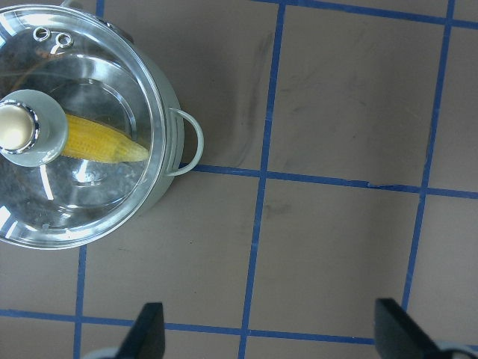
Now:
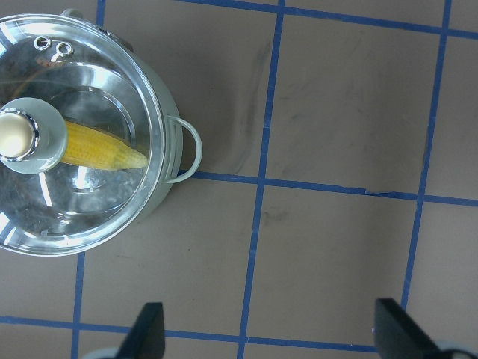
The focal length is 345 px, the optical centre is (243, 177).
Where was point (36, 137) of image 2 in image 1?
[36, 130]
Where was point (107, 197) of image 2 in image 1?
[109, 190]
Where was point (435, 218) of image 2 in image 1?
[437, 211]
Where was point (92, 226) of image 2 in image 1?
[94, 219]
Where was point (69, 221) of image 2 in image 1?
[70, 215]
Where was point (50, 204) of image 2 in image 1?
[51, 197]
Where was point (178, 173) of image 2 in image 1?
[180, 166]
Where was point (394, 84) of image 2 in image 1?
[398, 75]
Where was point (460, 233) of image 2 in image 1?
[463, 226]
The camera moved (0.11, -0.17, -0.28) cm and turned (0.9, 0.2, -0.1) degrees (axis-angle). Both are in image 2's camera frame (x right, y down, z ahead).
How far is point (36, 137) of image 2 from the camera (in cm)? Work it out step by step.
In image 1: (36, 130)
Lens distortion: small
Corrected for the turn = (36, 130) rotated by (-0.9, -0.2, 0.1) degrees = (35, 135)
Disparity in y = 135 - 137 = -2 px, too small to triangulate
Depth ~ 29.3 cm
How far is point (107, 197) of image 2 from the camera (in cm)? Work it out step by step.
In image 1: (109, 190)
Lens distortion: small
Corrected for the turn = (109, 190) rotated by (-0.9, -0.2, 0.1) degrees = (107, 195)
Disparity in y = 195 - 197 = -2 px, too small to triangulate
Depth ~ 41.0 cm
